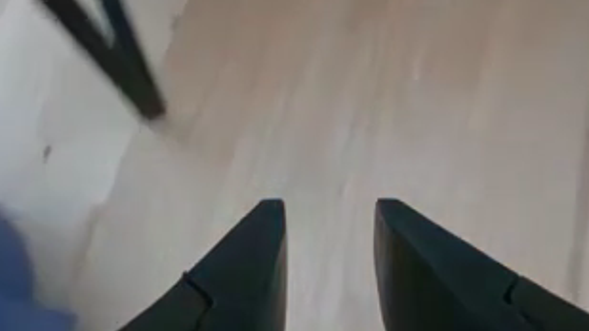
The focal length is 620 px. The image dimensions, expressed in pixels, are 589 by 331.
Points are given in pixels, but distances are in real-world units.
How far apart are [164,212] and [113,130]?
4.7cm

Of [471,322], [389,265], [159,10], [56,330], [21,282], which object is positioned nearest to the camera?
[471,322]

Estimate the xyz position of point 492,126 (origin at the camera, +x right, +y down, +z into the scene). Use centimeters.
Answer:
(8.3, -1.7, 26.2)

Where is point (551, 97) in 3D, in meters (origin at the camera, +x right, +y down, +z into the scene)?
(0.109, -0.029, 0.263)

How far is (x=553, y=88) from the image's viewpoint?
10.42 inches

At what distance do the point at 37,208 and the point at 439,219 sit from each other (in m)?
0.173

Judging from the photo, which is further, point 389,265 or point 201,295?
point 389,265

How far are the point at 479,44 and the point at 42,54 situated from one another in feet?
0.674

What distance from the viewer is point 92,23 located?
0.198 metres

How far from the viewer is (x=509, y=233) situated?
0.248 metres

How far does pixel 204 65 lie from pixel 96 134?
0.193 ft

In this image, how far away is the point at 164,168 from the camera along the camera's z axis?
10.68 inches

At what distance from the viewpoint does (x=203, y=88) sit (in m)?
0.281

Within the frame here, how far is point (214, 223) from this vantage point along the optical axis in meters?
0.261

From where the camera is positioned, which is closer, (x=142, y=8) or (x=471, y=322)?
(x=471, y=322)

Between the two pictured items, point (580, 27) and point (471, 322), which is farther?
point (580, 27)

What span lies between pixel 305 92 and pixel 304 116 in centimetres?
1.2

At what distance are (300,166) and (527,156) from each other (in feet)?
0.308

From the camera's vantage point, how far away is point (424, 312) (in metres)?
0.082

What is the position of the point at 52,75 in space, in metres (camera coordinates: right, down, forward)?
(-0.116, -0.043, 0.289)

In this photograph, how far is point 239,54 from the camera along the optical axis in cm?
28.4

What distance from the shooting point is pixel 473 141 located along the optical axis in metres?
0.261

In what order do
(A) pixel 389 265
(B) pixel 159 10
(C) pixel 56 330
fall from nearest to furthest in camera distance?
(A) pixel 389 265 < (C) pixel 56 330 < (B) pixel 159 10
